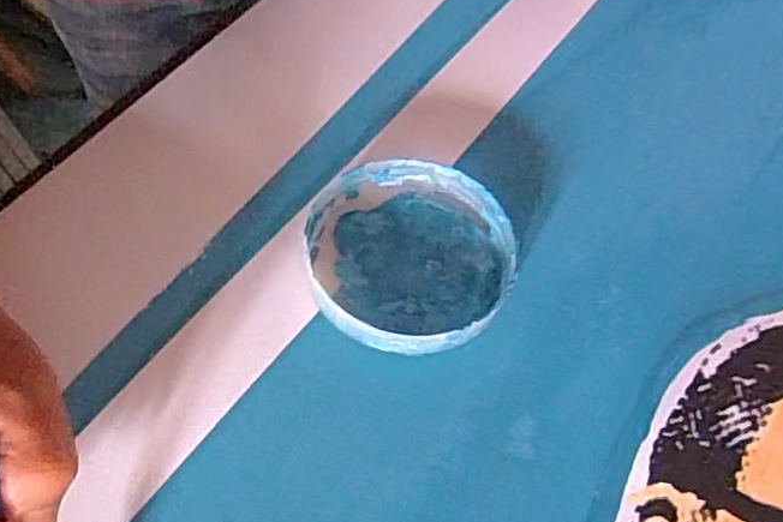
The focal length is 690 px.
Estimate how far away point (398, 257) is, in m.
0.287
